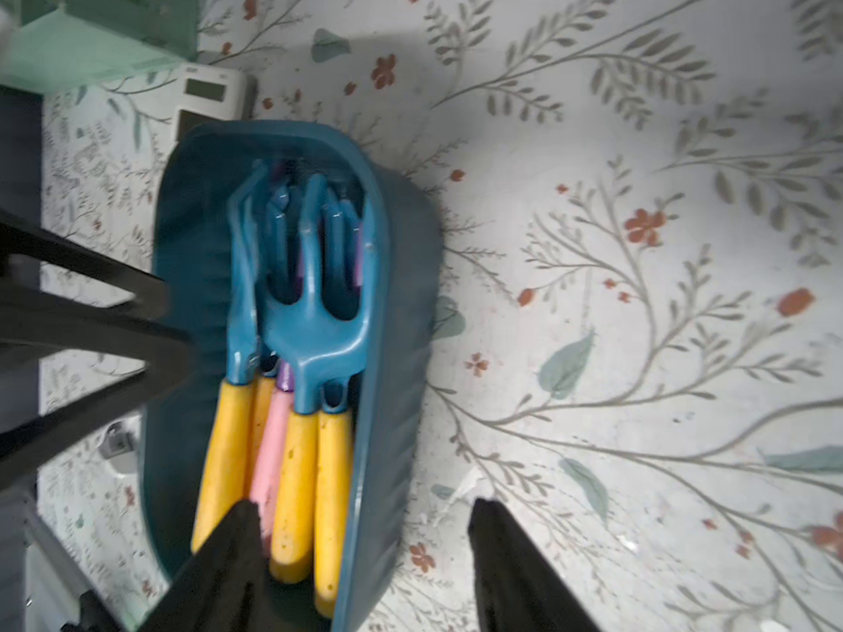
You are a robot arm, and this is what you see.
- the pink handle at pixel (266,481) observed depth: 9.5 inches.
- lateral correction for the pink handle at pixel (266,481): Left.
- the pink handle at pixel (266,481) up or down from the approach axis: Down.
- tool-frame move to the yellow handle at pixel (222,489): 3.2 inches to the left, 4.5 inches down and 3.9 inches forward.
